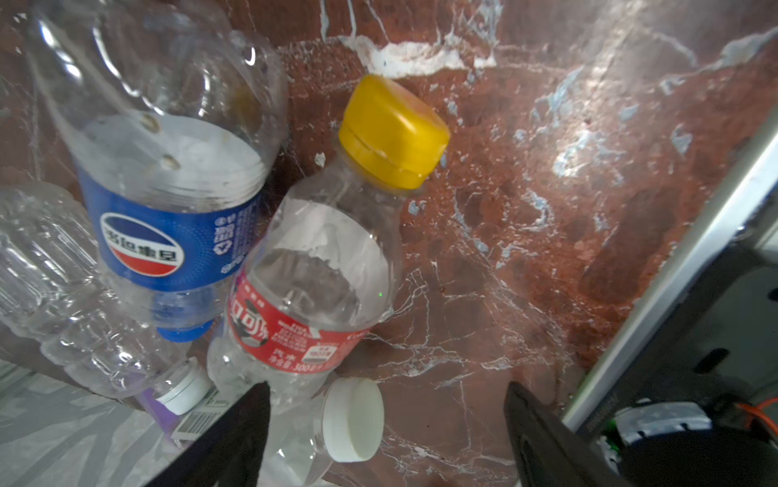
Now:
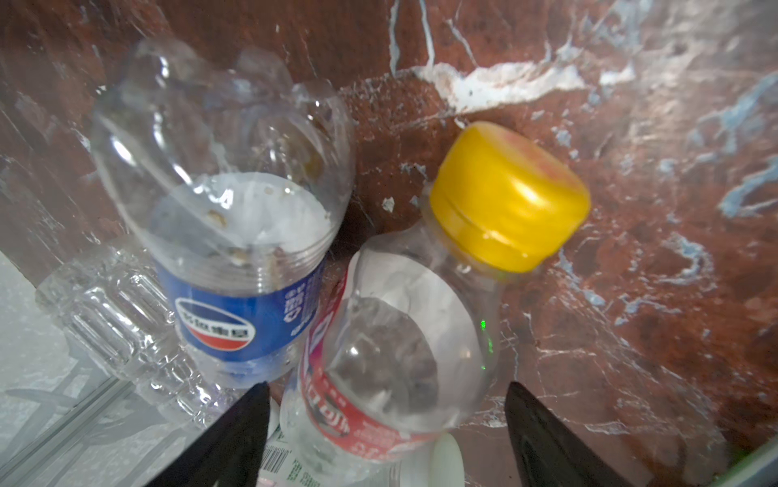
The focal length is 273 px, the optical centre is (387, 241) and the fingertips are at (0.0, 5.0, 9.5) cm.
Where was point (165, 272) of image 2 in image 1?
[92, 182]
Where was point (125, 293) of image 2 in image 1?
[34, 242]
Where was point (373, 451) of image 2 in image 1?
[290, 359]
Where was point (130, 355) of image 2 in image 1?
[36, 307]
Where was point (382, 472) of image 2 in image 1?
[305, 412]
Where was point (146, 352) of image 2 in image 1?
[56, 304]
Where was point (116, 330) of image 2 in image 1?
[20, 277]
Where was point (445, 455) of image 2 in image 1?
[366, 395]
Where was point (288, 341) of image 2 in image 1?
[218, 279]
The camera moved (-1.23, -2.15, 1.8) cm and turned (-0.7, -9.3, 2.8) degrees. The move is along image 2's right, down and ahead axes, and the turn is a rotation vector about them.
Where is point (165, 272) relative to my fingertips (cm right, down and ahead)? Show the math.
Same point in image 1: (92, 182)
Lens distortion: small, but non-square pixels can throw off triangulation
Estimated depth ~ 7.7 cm
Right of the camera = (x - centre x) * depth / focal length = (165 - 387) * 7.7 / 273 = -6.3 cm
Down from the camera = (y - centre y) * depth / focal length = (272 - 241) * 7.7 / 273 = 0.9 cm
Offset = (right, down, depth) - fingertips = (-6.3, 0.9, 7.7) - (0.0, 5.0, 9.5) = (-6.3, -4.1, -1.8) cm
Between the fingers? no
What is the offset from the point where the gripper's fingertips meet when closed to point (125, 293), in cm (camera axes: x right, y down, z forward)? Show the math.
Same point in image 1: (34, 242)
Lens distortion: small
Without the rotation = (34, 242) rotated by (0.7, 9.3, -2.8) degrees = (133, 252)
Parallax in y = 252 - 293 = -41 px
Pixels from centre = 252 - 241 = 11 px
Depth = (focal length * move down - pixels from centre * move ahead) / parallax = (273 * (-2.15) - 11 * 1.8) / (-41) = (-586.95 - 19.8) / (-41) = -606.75 / (-41) = 14.8 cm
Right of the camera ~ -14.3 cm
Down from the camera ~ 2.6 cm
Offset = (right, down, depth) - fingertips = (-14.3, 2.6, 14.8) - (0.0, 5.0, 9.5) = (-14.3, -2.4, 5.3) cm
Between the fingers? no
